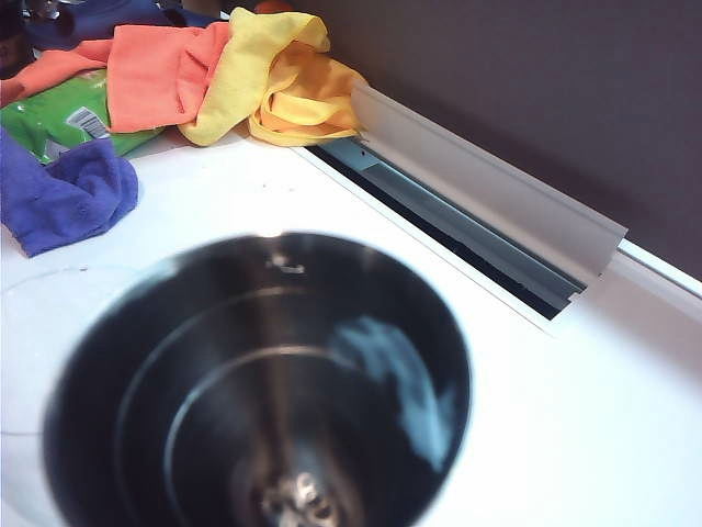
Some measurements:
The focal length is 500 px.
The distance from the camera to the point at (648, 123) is 42.0 cm.
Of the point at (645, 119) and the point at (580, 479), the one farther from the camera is the point at (645, 119).
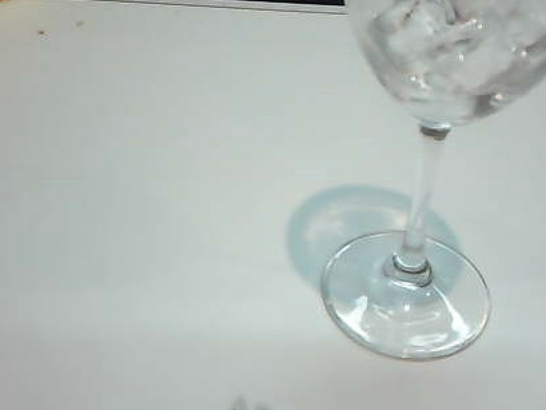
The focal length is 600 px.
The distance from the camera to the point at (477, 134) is 36.8 cm.
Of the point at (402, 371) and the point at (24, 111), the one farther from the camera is the point at (24, 111).
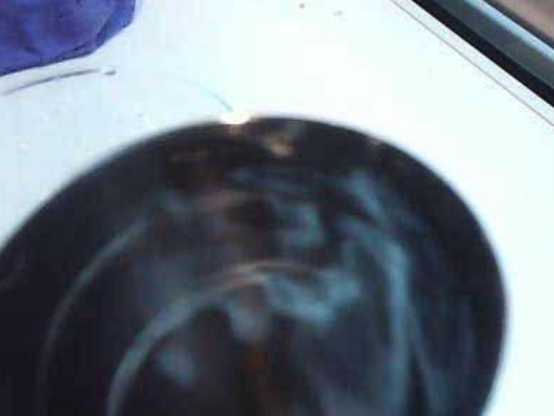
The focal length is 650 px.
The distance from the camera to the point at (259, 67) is 46.2 cm.
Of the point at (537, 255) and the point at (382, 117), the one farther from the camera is the point at (382, 117).
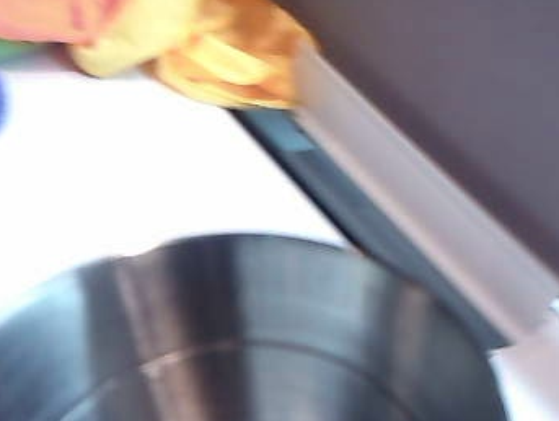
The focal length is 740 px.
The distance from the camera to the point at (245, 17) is 78.3 cm.
